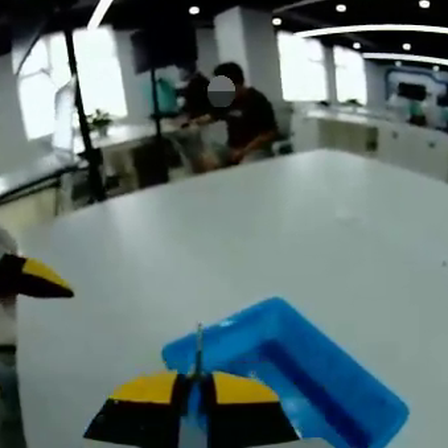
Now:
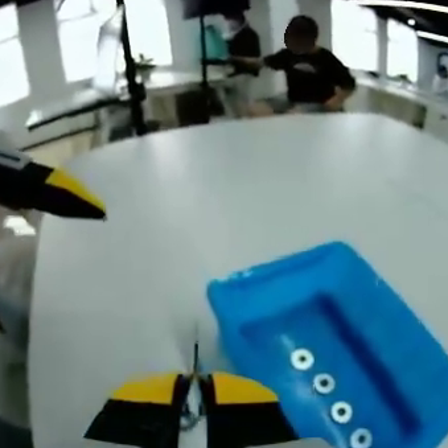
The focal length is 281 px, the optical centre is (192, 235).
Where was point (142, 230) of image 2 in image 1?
[108, 298]
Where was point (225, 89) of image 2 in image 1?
[179, 140]
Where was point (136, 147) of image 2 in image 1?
[98, 214]
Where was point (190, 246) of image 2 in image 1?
[151, 310]
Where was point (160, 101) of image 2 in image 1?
[117, 155]
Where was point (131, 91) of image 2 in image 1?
[88, 158]
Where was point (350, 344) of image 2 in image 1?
[297, 379]
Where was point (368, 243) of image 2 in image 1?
[313, 286]
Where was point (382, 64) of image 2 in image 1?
[332, 91]
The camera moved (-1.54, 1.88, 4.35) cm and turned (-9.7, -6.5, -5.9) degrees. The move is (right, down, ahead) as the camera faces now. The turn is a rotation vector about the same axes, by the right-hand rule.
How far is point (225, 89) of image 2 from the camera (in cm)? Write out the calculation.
Same point in image 1: (179, 140)
Lens distortion: too large to triangulate
Depth by eye ≈ 201.4 cm
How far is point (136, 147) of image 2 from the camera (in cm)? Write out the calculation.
Same point in image 1: (98, 214)
Lens distortion: too large to triangulate
Depth by eye ≈ 60.8 cm
